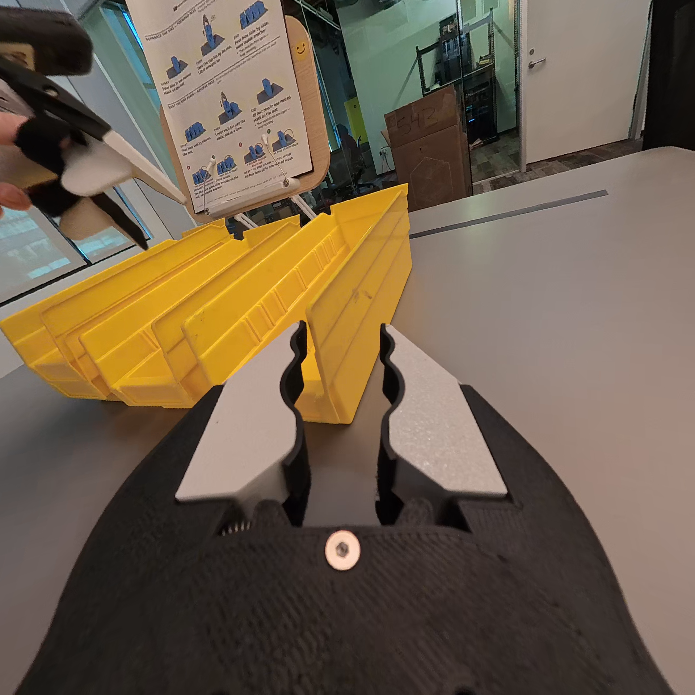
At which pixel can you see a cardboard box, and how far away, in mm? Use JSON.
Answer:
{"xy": [428, 150], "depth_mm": 2378}

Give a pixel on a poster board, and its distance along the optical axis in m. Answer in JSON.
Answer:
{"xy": [233, 101], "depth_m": 0.502}

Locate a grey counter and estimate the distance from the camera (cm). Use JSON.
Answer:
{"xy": [545, 300], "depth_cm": 25.7}

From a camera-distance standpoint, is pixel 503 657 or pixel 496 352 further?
pixel 496 352

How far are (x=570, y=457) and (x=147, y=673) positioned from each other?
18.2 cm

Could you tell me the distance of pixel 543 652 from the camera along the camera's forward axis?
0.040 m

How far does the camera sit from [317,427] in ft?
0.734

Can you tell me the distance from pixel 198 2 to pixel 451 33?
238.23 inches

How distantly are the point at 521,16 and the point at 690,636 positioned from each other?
418.3cm

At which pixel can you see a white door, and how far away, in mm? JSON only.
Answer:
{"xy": [579, 75], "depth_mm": 2831}

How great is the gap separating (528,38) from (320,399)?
14.156 feet

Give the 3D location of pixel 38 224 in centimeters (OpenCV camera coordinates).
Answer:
(-255.0, -101.1, 240.7)

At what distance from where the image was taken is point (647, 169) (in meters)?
0.414

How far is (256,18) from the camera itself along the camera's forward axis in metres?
0.448

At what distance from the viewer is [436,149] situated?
2358mm

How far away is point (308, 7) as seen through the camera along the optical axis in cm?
399.1

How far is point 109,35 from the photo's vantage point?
8.407 feet

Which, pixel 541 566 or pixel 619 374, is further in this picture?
pixel 619 374

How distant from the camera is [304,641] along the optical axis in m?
0.041

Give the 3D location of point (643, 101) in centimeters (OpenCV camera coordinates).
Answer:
(273.5, -227.6, 269.8)

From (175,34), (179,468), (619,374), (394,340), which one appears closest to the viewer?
(179,468)
